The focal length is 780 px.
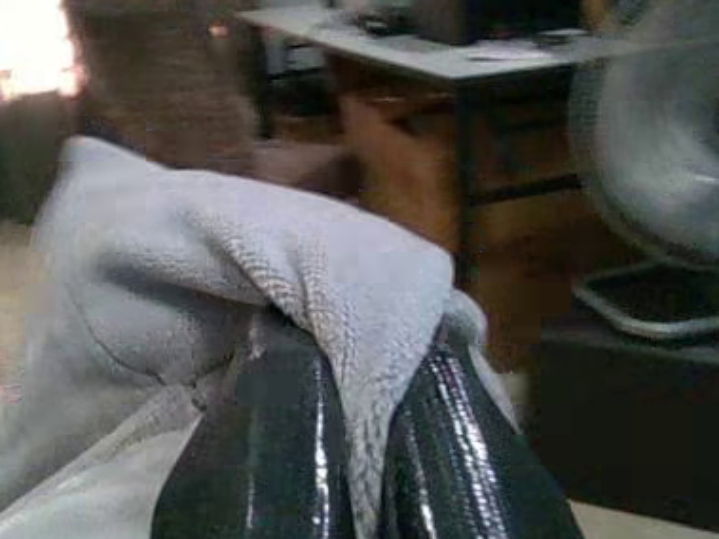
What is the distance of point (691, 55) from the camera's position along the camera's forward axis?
3.463ft

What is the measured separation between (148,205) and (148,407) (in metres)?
0.031

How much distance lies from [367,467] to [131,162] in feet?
0.327

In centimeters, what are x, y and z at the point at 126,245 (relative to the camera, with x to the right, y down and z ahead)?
(-3.4, -0.3, 11.1)

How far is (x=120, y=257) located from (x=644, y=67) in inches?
41.82

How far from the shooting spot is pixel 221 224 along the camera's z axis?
10.4 centimetres

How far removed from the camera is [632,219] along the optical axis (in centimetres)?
107.8

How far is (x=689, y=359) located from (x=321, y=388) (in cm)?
107.1

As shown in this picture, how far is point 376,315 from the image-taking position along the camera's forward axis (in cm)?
8.0

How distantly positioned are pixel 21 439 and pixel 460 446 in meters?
0.083

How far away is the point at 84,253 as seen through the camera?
0.384 ft

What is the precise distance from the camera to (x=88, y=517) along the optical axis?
0.230ft

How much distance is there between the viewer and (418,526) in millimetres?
62

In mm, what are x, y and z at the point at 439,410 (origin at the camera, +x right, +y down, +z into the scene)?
(7, 12, 69)

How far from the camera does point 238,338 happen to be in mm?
103

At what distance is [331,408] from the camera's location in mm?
70

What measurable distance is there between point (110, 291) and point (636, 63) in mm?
1060

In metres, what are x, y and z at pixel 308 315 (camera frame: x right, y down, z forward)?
(-0.006, 0.005, 0.083)
